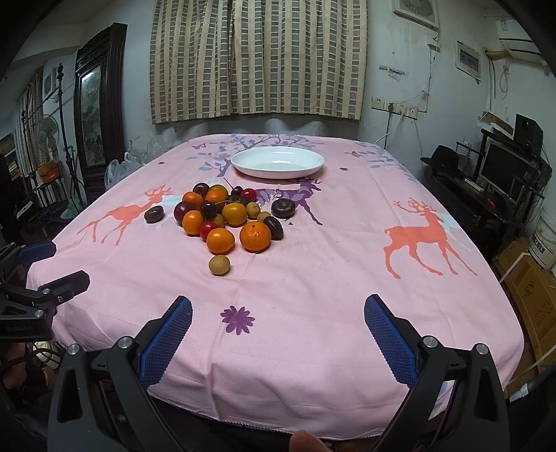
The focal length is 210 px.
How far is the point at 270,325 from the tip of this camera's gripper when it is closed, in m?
0.082

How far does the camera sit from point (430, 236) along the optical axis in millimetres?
318

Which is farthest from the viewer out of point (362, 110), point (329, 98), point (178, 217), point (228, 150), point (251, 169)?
point (362, 110)

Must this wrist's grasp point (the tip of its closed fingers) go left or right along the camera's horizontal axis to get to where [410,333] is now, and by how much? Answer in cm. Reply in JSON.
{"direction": "right", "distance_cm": 5.2}

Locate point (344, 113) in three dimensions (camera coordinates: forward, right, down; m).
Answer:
(1.067, 0.384, -0.723)

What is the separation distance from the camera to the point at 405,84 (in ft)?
3.116

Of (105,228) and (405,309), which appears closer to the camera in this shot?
(405,309)

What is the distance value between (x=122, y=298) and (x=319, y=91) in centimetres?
136.4

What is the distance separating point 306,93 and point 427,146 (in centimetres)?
91.5

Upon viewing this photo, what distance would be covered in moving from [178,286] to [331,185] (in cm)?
39.7

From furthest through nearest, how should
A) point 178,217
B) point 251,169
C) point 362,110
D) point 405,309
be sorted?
point 362,110, point 251,169, point 178,217, point 405,309

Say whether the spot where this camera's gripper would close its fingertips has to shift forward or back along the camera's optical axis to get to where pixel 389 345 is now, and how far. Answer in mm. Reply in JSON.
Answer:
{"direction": "back", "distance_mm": 54}

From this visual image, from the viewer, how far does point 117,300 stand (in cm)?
19.7

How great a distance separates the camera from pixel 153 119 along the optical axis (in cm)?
118.6

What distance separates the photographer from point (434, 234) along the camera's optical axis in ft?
1.059

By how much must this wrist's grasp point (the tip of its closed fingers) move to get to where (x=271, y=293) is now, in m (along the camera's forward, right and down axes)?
(0.102, -0.010, 0.027)

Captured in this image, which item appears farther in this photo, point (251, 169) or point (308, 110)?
point (308, 110)

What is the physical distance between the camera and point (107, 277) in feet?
0.749

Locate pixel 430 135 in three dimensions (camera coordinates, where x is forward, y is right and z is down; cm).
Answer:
(109.9, 106.1, -71.1)

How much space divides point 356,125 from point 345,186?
99.0 cm

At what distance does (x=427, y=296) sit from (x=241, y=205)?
0.311 metres

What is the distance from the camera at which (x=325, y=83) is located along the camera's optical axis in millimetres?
942

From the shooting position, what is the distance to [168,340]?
0.076 metres

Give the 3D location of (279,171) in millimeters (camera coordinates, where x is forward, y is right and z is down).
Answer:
(464, 1, -146)

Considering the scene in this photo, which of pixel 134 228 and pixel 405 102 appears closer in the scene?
pixel 134 228

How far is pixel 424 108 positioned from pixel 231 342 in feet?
5.385

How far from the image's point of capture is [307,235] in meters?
0.328
